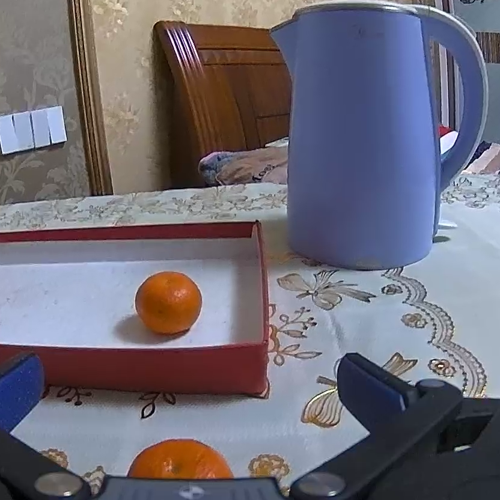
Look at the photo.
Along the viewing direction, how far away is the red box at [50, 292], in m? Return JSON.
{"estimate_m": 0.379}
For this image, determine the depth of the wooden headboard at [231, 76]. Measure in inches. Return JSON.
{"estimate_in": 52.7}
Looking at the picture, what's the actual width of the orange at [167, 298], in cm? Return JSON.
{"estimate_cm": 4.5}
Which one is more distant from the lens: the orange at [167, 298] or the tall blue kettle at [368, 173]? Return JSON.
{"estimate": "tall blue kettle"}
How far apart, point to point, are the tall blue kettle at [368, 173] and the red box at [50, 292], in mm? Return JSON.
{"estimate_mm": 292}
